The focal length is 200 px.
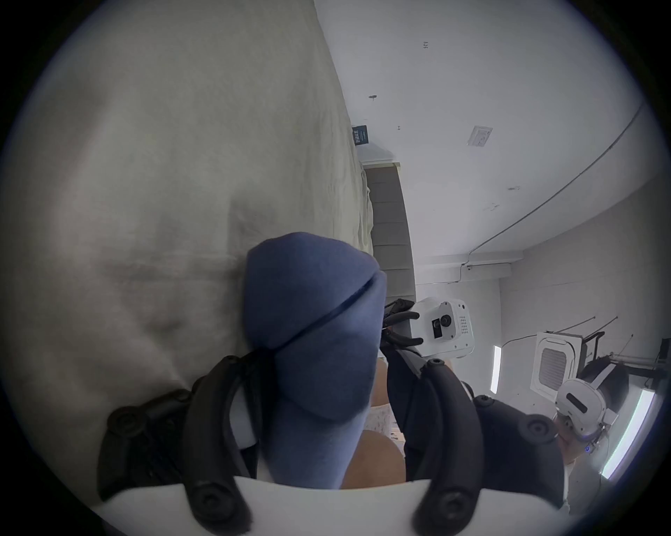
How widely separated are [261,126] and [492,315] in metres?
6.77

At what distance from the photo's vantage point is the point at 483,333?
4.59 m

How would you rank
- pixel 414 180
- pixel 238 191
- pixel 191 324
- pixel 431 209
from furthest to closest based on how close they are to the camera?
pixel 431 209 → pixel 414 180 → pixel 238 191 → pixel 191 324

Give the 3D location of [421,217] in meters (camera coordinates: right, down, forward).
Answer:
(1.165, -0.695, 2.482)

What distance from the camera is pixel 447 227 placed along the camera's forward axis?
2785 millimetres

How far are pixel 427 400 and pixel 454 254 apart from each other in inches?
217.91

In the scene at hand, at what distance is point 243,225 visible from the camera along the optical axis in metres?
0.10

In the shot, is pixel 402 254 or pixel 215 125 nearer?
pixel 215 125

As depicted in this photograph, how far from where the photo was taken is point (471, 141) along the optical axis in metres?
1.04

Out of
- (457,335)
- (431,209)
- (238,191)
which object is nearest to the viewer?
(238,191)

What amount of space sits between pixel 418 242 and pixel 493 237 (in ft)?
5.42

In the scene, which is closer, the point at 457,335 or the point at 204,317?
the point at 204,317

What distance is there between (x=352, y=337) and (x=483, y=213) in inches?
119.92

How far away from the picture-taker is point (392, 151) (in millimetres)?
1277

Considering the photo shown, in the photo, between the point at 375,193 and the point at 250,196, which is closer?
the point at 250,196

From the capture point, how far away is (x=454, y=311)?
207 mm

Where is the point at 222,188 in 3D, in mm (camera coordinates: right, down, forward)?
(-52, -37, 76)

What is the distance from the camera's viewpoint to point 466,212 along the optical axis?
2233 millimetres

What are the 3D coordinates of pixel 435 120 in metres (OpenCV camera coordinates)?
(0.636, -0.950, 0.926)

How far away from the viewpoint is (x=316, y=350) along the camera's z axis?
85 millimetres

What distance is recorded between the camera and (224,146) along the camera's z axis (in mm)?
71

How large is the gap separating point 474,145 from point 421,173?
0.55m

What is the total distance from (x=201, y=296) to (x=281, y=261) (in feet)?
0.13
